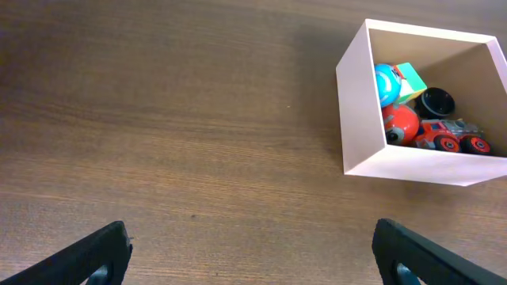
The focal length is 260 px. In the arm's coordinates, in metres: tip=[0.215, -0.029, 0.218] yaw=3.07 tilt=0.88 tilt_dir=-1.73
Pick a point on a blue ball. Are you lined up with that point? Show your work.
Blue ball: pixel (386, 74)
Going straight down, the gripper lands at: (232, 249)
Offset right in the image ≈ 0.185 m
Offset up in the image ≈ 0.210 m
Image right, in the arm's axes = (cos(yaw), sin(yaw)) = (cos(3.07), sin(3.07)) = (-0.997, 0.072)
Image up, in the arm's axes = (-sin(yaw), cos(yaw)) = (-0.072, -0.997)
Move = offset right × image right + offset up × image up = 0.185 × (-0.997, 0.072) + 0.210 × (-0.072, -0.997) = (-0.200, -0.196) m
Target = tip + move = (0.215, -0.029) + (-0.200, -0.196) = (0.015, -0.225) m
Length of the move = √((-0.200)² + (-0.196)²) = 0.280 m
Lined up (within 0.02 m)? 0.280 ≥ 0.02, so no
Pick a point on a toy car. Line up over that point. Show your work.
Toy car: pixel (444, 134)
Going straight down, the gripper lands at: (232, 249)
Offset right in the image ≈ 0.268 m
Offset up in the image ≈ 0.140 m
Image right, in the arm's axes = (cos(yaw), sin(yaw)) = (cos(3.07), sin(3.07)) = (-0.997, 0.072)
Image up, in the arm's axes = (-sin(yaw), cos(yaw)) = (-0.072, -0.997)
Move = offset right × image right + offset up × image up = 0.268 × (-0.997, 0.072) + 0.140 × (-0.072, -0.997) = (-0.277, -0.120) m
Target = tip + move = (0.215, -0.029) + (-0.277, -0.120) = (-0.062, -0.149) m
Length of the move = √((-0.277)² + (-0.120)²) = 0.302 m
Already lined up (within 0.02 m)? 0.302 ≥ 0.02, so no
